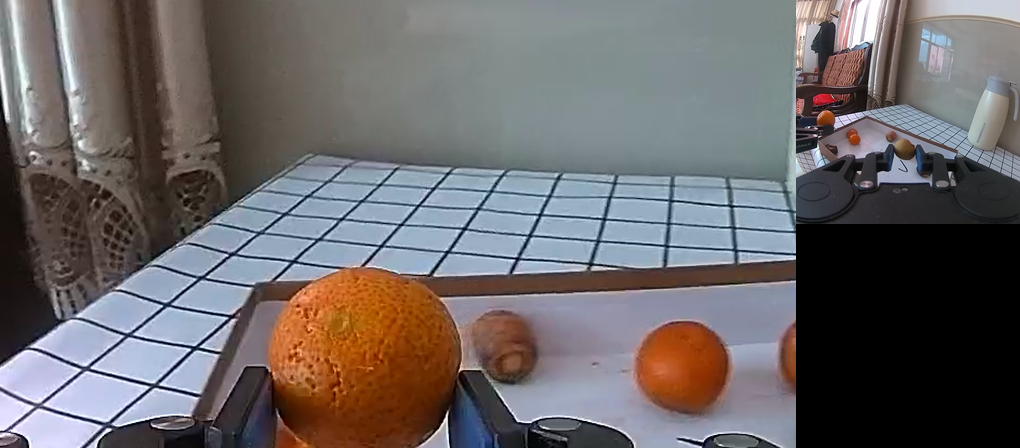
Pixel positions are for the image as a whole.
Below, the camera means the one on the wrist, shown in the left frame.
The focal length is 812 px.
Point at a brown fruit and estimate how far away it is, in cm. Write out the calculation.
Position in the image: (504, 343)
Opposite edges: (492, 311), (516, 382)
Size in the image = √((516 - 492)² + (382 - 311)²) = 75 px
True size ≈ 3.5 cm
Distance from the camera = focal length · true size / size in the image = 812 · 3.5 / 75 = 37.9 cm
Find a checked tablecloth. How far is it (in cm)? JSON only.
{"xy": [421, 217], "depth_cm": 60.1}
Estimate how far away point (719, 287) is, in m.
0.37
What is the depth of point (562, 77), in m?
0.68
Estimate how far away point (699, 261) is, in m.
0.49
